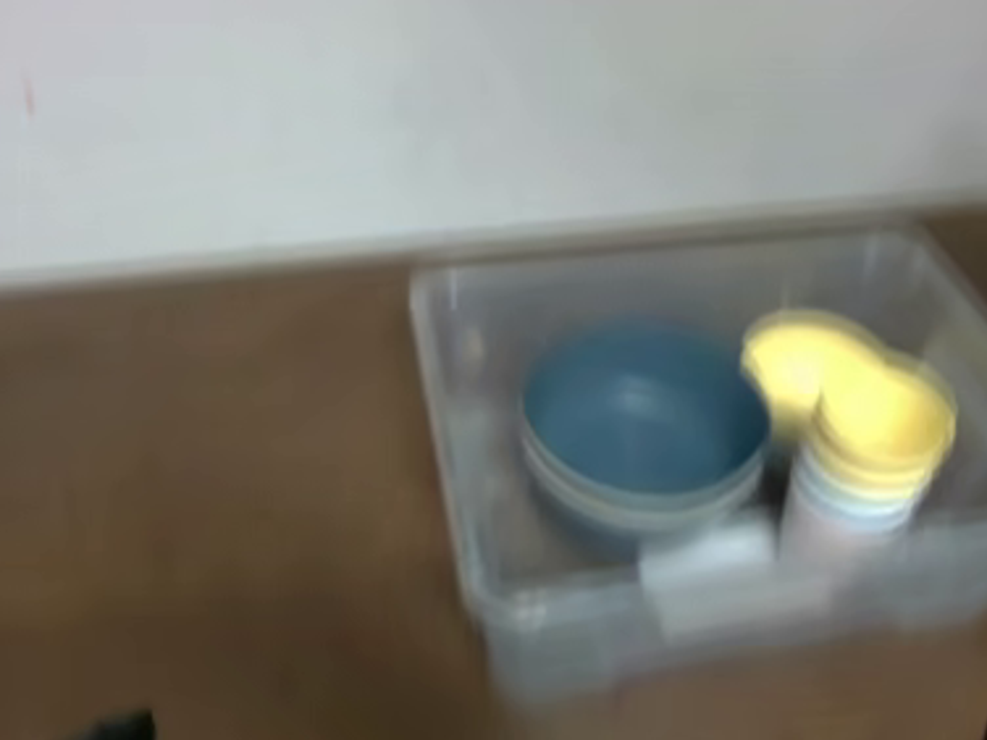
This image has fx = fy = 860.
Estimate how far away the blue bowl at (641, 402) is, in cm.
57.5
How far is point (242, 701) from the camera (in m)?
0.518
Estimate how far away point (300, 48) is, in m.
0.657
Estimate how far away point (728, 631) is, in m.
0.531
